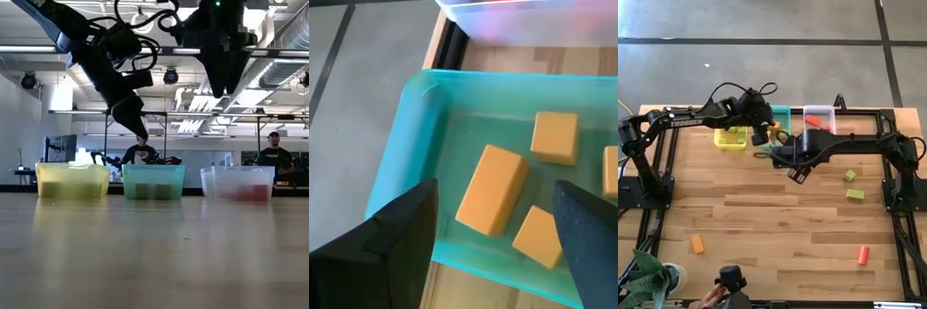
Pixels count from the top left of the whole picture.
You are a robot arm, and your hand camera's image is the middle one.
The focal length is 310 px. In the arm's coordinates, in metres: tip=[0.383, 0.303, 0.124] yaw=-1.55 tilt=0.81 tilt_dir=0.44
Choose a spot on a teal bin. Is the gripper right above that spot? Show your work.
Teal bin: at (546, 177)
Going straight down, the gripper lands at: (558, 228)
Error right in the picture ≈ -0.005 m
Error up in the picture ≈ 0.037 m
Picture right, in the arm's axes = (cos(yaw), sin(yaw)) = (cos(-1.55), sin(-1.55)) = (0.021, -1.000)
Picture up, in the arm's axes = (-sin(yaw), cos(yaw)) = (1.000, 0.021)
Move = error right × picture right + error up × picture up = -0.005 × (0.021, -1.000) + 0.037 × (1.000, 0.021) = (0.037, 0.006) m
Goal = tip + move = (0.383, 0.303) + (0.037, 0.006) = (0.420, 0.309) m
Distance to move = √(0.037² + 0.006²) = 0.037 m
Lined up (within 0.02 m)? 0.037 ≥ 0.02, so no
